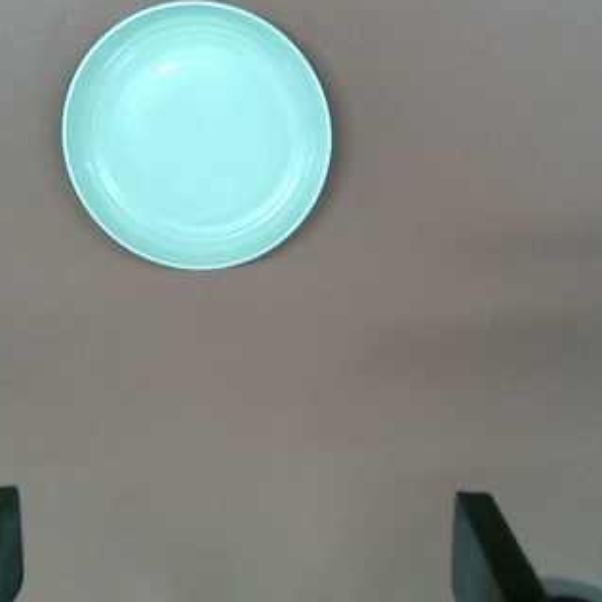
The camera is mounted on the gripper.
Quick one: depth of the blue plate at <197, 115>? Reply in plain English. It's 56.2 cm away.
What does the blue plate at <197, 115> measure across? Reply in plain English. It's about 19.8 cm across.
